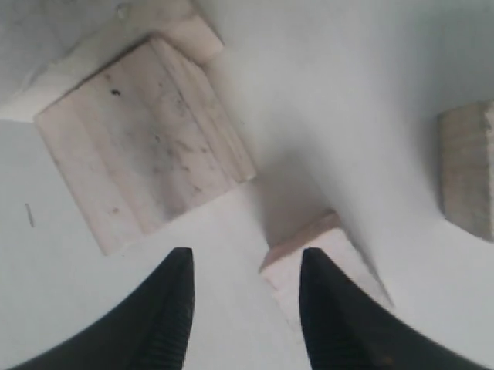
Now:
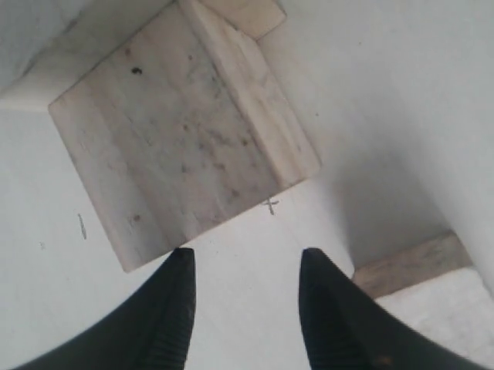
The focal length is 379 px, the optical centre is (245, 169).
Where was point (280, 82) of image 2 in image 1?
[225, 100]
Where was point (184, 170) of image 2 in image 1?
[155, 172]
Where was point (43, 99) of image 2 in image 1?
[31, 111]
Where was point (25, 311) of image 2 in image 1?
out of view
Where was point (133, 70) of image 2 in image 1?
[112, 92]
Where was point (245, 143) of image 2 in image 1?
[205, 151]
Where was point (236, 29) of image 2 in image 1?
[189, 60]
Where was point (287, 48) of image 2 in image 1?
[230, 73]
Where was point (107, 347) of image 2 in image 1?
on the gripper
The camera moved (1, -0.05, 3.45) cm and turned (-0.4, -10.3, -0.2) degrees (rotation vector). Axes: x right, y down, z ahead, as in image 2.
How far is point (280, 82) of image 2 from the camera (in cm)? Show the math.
Same point in image 1: (225, 100)
Lens distortion: small
Corrected for the turn = (225, 100) rotated by (0.4, 10.3, 0.2) degrees = (294, 97)
Disparity in y = 97 − 82 = 15 px
Pixels from centre = 97 − 169 = -72 px
Depth = (focal length × move down − pixels from centre × move ahead) ÷ disparity = (379 × (-0.05) − (-72) × 3.45) ÷ 15 = (-18.95 − (-248.4)) ÷ 15 = 229.45 ÷ 15 = 15.3 cm
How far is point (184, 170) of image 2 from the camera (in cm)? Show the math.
Same point in image 1: (155, 172)
Lens distortion: small
Corrected for the turn = (155, 172) rotated by (0.4, 10.3, 0.2) degrees = (225, 169)
Disparity in x = 225 − 184 = 41 px
Pixels from centre = 225 − 245 = -20 px
Depth = (focal length × move right − pixels from centre × move ahead) ÷ disparity = (379 × 1 − (-20) × 3.45) ÷ 41 = (379 − (-69)) ÷ 41 = 448 ÷ 41 = 10.9 cm
